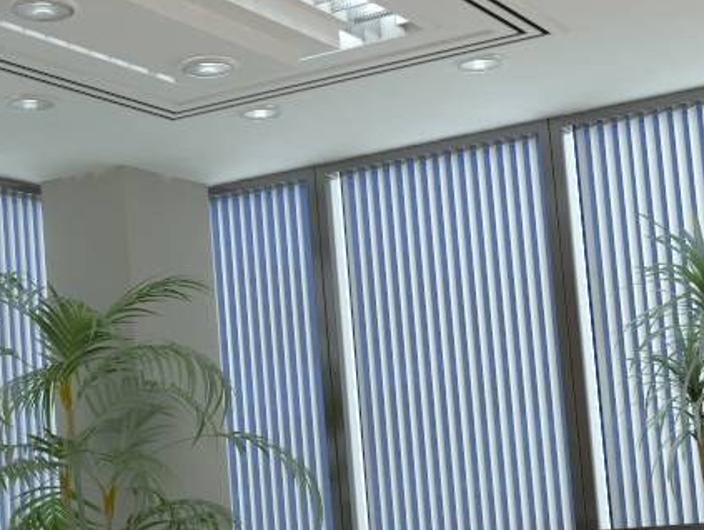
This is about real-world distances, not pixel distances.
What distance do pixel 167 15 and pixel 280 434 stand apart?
397 cm

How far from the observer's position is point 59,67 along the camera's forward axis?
21.6 ft

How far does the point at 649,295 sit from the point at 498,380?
39.6 inches

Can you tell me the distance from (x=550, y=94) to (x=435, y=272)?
142 cm

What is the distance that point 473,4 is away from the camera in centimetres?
606

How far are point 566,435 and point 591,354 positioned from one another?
0.47 m

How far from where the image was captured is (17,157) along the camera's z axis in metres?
8.13

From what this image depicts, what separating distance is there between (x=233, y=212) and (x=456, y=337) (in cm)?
177

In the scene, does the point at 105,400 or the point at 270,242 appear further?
the point at 270,242

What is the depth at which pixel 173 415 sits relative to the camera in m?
8.38

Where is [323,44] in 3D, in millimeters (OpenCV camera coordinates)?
(-110, -906, 6160)

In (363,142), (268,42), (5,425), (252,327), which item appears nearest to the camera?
(268,42)

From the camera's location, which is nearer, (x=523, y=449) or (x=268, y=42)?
(x=268, y=42)

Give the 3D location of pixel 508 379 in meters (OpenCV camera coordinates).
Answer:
(0.88, 0.64, 8.21)

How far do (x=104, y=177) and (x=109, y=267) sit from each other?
0.51 meters

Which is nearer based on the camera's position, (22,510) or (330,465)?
(22,510)

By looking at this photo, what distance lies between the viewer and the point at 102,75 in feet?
22.1

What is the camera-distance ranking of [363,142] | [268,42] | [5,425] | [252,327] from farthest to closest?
[252,327] > [363,142] > [5,425] > [268,42]

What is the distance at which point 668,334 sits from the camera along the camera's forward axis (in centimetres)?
771

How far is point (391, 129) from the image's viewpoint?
8.07m

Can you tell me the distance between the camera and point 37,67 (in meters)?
6.52

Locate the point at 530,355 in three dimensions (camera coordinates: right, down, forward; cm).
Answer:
(100, 51, 815)

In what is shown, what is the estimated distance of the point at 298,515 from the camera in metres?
8.79
